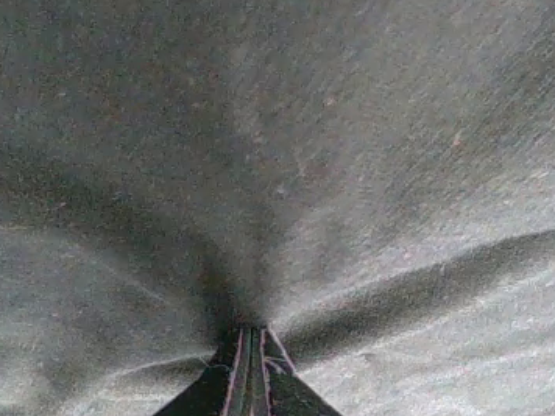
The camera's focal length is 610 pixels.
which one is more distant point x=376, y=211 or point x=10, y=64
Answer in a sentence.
In terms of distance to the camera, between point x=376, y=211 and point x=10, y=64 the larger belongs to point x=376, y=211.
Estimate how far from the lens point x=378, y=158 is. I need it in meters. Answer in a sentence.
Point x=378, y=158 lies at roughly 0.113 m from the camera.
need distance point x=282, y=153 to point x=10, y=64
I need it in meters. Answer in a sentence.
Measured in 3D, the distance from point x=282, y=153 to point x=10, y=64 is 0.045 m.
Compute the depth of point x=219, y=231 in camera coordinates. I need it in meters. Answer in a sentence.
By my estimate, point x=219, y=231 is 0.116 m from the camera.
